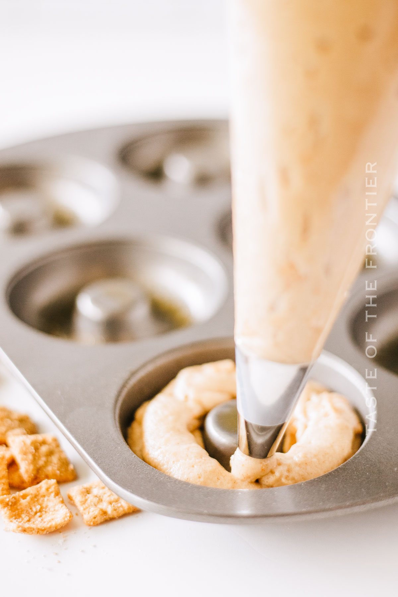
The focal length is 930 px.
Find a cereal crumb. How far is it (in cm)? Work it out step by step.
Position in the image: (98, 503)
Endpoints: (67, 494), (137, 511)
Size in pixels = sqrt((137 - 67)^2 + (511 - 494)^2) = 72 px
Real size ≈ 2.3 cm
Depth = focal length * real size / size in pixels = 930 * 2.3 / 72 = 29.7 cm
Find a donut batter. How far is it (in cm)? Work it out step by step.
Position in the image: (215, 386)
Endpoints: (129, 427), (360, 441)
Size in pixels = sqrt((360 - 129)^2 + (441 - 427)^2) = 231 px
Real size ≈ 7.9 cm
Depth = focal length * real size / size in pixels = 930 * 7.9 / 231 = 31.8 cm
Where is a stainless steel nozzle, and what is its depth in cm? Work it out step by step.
Position in the image: (265, 401)
Endpoints: (256, 457), (271, 361)
Size in pixels = sqrt((271 - 256)^2 + (457 - 361)^2) = 97 px
Real size ≈ 2.8 cm
Depth = focal length * real size / size in pixels = 930 * 2.8 / 97 = 26.8 cm
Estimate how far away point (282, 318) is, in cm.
23.9
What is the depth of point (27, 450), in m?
0.313
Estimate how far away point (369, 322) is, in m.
0.403
